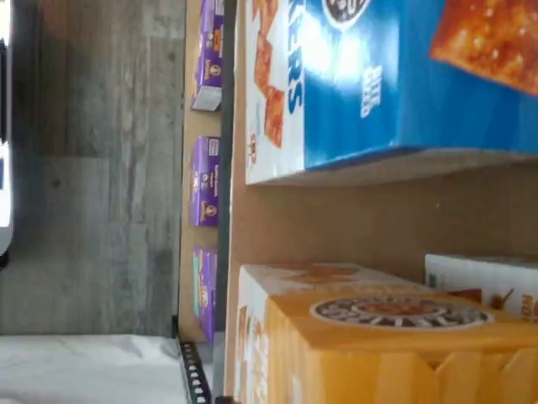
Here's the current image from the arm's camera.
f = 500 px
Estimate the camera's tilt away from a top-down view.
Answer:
12 deg
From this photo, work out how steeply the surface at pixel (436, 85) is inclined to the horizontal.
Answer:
16 deg
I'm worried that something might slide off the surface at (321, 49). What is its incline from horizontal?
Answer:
87 deg
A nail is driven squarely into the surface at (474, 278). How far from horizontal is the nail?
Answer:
1 deg
